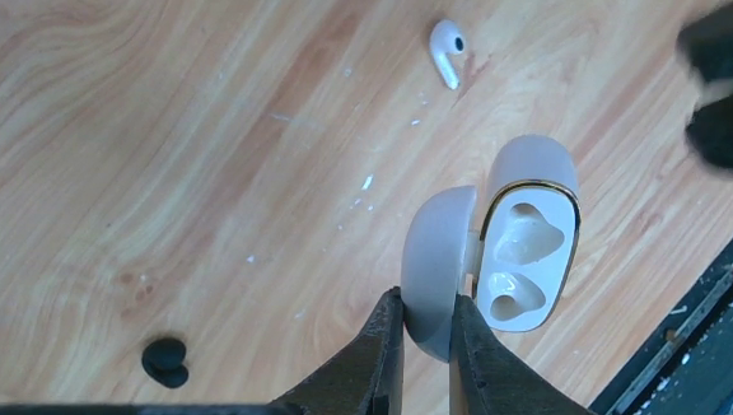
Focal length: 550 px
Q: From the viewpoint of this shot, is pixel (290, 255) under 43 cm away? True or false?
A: true
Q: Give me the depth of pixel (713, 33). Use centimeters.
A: 5.8 cm
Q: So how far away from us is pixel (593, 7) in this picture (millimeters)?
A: 271 mm
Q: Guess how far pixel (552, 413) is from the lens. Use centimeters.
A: 7.0 cm
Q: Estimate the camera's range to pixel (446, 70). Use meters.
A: 0.267 m
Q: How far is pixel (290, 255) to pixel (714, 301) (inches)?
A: 11.0 in
